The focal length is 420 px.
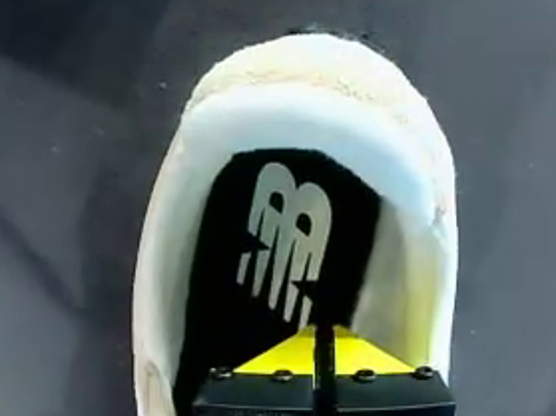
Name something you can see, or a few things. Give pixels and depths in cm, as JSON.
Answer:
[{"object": "black insole", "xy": [268, 261], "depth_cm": 13.8}]

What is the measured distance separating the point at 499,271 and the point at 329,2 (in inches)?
5.74

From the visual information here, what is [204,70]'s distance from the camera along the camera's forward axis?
0.577ft

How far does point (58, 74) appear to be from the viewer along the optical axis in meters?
0.182

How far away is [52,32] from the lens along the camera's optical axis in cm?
18.1

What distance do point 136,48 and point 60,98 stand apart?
47mm

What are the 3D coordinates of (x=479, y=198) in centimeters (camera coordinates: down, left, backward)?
(-0.3, -8.9, -17.1)

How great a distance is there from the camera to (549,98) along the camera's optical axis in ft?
0.536

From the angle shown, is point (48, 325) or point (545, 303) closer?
point (545, 303)

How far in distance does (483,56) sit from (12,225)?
250mm

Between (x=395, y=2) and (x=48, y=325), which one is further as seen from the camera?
(x=48, y=325)

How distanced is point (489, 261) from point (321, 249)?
9.0 centimetres

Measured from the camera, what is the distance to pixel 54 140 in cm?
18.6

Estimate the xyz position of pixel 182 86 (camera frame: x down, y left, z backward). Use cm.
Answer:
(-5.3, 4.3, -17.8)

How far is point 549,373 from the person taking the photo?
17.6 centimetres

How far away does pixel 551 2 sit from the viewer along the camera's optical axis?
0.518 ft

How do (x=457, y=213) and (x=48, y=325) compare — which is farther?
(x=48, y=325)

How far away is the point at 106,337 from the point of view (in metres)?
0.193
